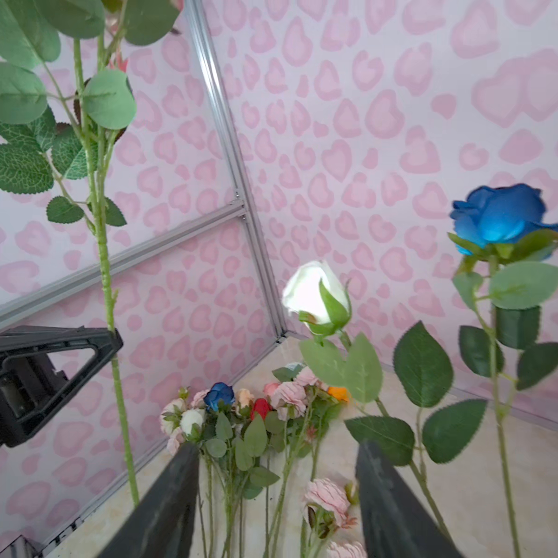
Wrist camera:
whats the distance to the white rose at pixel column 301, row 297 from the gripper fingers
A rough figure will do. Reply in plain English. My estimate: 16 centimeters.
